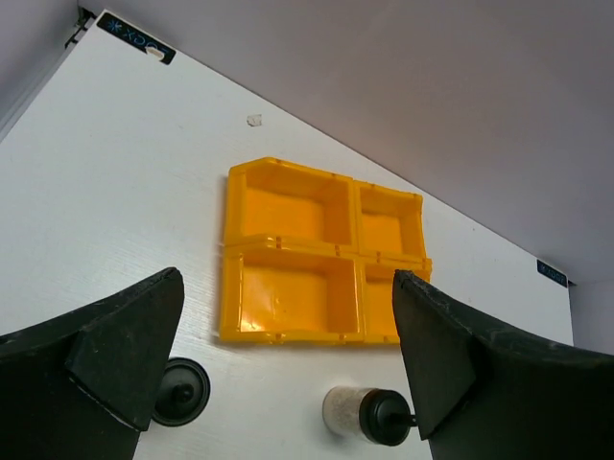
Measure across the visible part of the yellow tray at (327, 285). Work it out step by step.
Physical size ~ 24.1 cm
Edge pixels: (323, 343), (330, 172)
Size in the image = sqrt((330 - 323)**2 + (343 - 172)**2) = 171 px
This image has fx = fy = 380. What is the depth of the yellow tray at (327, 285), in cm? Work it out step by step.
Distance = focal length * physical size / size in the image = 380 * 24.1 / 171 = 53.6 cm
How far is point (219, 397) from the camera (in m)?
0.465
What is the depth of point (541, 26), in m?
0.445
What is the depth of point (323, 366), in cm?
54.2
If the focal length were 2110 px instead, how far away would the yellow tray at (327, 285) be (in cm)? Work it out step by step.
Distance = focal length * physical size / size in the image = 2110 * 24.1 / 171 = 297.4 cm
